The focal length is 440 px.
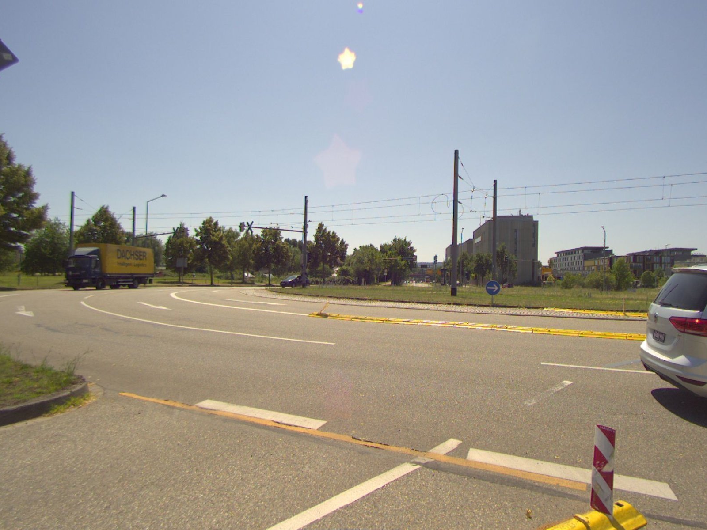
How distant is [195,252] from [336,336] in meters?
55.8

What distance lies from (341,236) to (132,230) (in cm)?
3450

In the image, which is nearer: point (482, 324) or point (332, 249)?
point (482, 324)

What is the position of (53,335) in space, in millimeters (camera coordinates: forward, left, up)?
(9141, 6310, -1430)

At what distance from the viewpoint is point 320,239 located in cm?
7318

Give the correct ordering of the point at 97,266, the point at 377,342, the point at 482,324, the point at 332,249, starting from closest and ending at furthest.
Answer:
the point at 377,342
the point at 482,324
the point at 97,266
the point at 332,249

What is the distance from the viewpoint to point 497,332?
33.5ft

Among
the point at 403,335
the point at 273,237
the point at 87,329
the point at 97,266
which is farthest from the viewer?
the point at 273,237

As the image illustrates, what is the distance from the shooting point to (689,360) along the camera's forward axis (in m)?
4.49

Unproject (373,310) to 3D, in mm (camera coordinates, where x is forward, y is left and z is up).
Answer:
(14783, -660, -1472)

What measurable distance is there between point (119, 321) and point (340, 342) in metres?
6.51

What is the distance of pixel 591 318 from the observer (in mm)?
5242

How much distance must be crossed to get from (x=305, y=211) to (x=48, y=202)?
2207 cm

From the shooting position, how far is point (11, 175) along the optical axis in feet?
109

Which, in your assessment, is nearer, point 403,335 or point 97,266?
point 403,335

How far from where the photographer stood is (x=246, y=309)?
14.5 meters

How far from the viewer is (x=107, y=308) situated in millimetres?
14773

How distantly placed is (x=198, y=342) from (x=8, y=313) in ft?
28.3

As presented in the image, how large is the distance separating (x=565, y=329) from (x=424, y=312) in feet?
16.0

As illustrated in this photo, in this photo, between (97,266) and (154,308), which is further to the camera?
(97,266)

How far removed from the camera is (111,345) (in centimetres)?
805

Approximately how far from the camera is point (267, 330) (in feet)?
32.1

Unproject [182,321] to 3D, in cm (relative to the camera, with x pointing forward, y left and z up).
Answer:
(1168, 460, -146)
